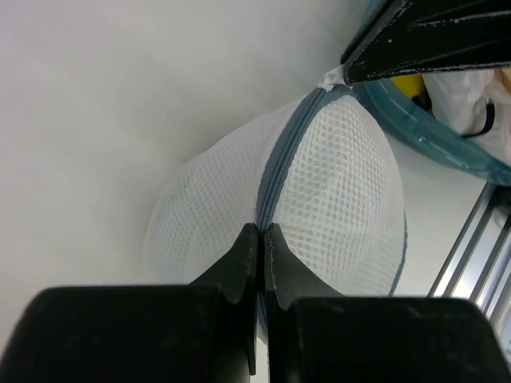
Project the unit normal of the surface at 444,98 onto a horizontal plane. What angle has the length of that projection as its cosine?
10 degrees.
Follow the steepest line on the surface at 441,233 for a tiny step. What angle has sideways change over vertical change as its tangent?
90 degrees.
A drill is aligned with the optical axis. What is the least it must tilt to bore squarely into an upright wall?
76 degrees.
